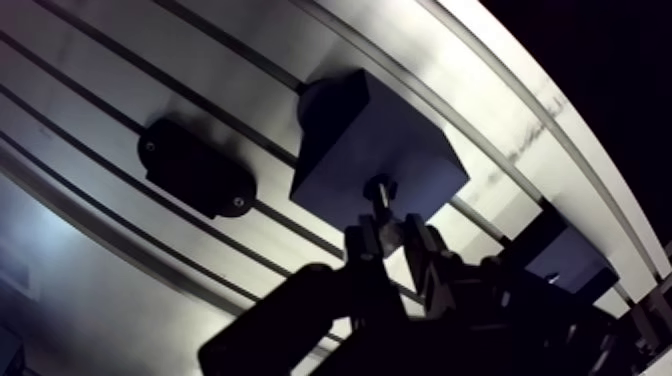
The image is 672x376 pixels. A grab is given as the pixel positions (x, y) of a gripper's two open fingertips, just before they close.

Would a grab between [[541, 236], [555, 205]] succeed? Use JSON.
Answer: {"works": false, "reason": "off_balance"}

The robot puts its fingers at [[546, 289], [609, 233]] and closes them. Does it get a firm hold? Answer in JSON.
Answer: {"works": true}

